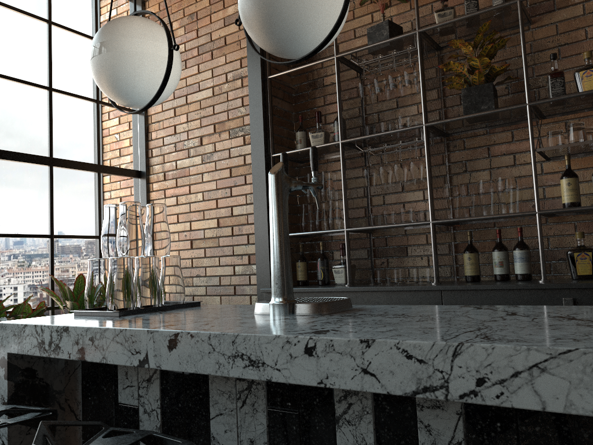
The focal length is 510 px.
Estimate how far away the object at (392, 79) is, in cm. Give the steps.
Endpoints: (394, 54), (399, 89)
Physical size ≈ 22.5 cm
Size in pixels = √((399 - 394)² + (89 - 54)²) = 35 px
Depth = focal length × physical size / size in pixels = 510 × 22.5 / 35 = 327.9 cm
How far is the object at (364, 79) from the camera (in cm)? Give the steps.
Endpoints: (368, 64), (371, 101)
Physical size ≈ 23.9 cm
Size in pixels = √((371 - 368)² + (101 - 64)²) = 37 px
Depth = focal length × physical size / size in pixels = 510 × 23.9 / 37 = 329.4 cm
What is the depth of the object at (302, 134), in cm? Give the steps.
Endpoints: (300, 114), (301, 149)
Physical size ≈ 25.2 cm
Size in pixels = √((301 - 300)² + (149 - 114)²) = 35 px
Depth = focal length × physical size / size in pixels = 510 × 25.2 / 35 = 367.2 cm
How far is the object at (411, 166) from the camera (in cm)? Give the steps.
Endpoints: (409, 147), (409, 180)
Physical size ≈ 21.0 cm
Size in pixels = 180 - 147 = 33 px
Depth = focal length × physical size / size in pixels = 510 × 21.0 / 33 = 324.5 cm
